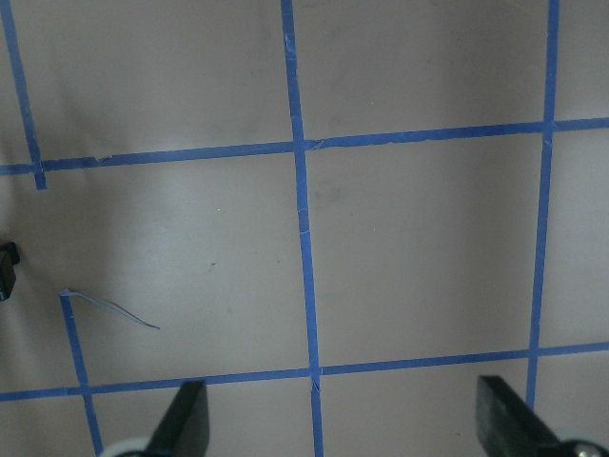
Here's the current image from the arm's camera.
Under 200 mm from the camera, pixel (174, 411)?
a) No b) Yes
b
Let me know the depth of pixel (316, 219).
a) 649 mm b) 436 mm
b
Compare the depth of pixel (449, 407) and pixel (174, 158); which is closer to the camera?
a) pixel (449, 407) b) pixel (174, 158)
b
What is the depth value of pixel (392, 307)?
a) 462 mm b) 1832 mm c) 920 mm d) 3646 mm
a
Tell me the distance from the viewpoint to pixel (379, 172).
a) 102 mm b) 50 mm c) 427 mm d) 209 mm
c
